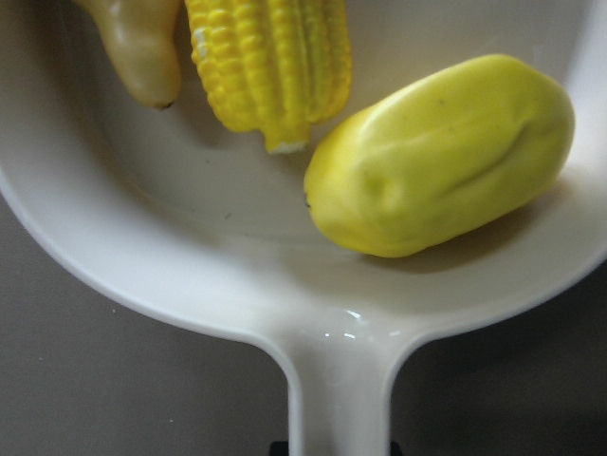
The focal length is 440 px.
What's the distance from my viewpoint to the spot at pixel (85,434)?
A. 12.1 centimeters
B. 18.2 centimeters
B. 18.2 centimeters

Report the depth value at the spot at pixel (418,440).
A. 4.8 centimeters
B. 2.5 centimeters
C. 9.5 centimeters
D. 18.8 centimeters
D. 18.8 centimeters

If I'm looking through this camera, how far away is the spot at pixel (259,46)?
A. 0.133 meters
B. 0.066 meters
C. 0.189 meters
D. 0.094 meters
A. 0.133 meters

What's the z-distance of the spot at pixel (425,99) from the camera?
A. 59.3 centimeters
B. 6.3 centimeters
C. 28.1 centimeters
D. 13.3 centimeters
D. 13.3 centimeters

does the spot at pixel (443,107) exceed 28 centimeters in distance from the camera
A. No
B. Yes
A. No

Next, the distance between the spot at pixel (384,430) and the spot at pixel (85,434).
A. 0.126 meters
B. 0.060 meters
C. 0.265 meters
A. 0.126 meters

